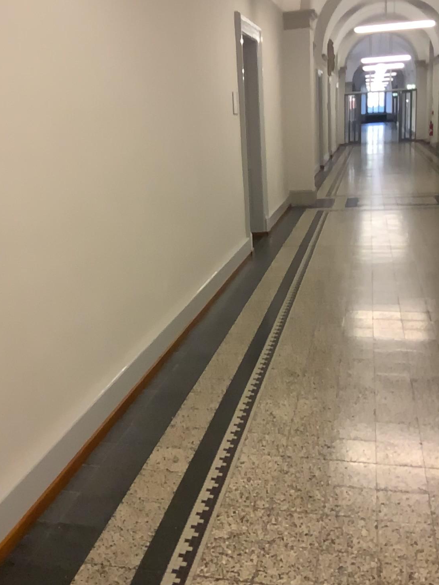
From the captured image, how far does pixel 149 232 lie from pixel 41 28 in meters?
1.56

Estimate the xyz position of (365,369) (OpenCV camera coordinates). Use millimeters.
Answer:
(866, 458, 3792)

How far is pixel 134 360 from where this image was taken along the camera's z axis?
3.65 m

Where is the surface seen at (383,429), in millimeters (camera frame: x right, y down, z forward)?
(786, 657, 3080)

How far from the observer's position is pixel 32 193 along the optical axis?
2.54 metres

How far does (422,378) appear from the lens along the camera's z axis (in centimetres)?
363

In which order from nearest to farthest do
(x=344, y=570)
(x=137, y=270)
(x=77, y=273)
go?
(x=344, y=570) < (x=77, y=273) < (x=137, y=270)

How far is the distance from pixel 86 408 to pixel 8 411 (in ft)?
2.21

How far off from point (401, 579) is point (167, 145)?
9.95 feet

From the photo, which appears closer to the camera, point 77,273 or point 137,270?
point 77,273

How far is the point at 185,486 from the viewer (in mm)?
2696

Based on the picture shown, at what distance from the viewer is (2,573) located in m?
2.24

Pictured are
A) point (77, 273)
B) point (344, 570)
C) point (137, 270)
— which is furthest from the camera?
point (137, 270)

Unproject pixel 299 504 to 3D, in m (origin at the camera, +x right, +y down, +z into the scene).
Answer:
(0.31, 0.83, 2.53)

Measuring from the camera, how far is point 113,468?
2.84 metres

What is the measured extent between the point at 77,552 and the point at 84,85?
2.04 m

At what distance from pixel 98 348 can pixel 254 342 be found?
53.8 inches

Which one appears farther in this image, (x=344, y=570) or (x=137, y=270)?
(x=137, y=270)

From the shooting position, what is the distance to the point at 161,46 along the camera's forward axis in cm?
415

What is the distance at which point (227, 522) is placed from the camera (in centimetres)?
245

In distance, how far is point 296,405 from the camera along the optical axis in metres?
3.39

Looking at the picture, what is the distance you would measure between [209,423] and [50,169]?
4.82 ft
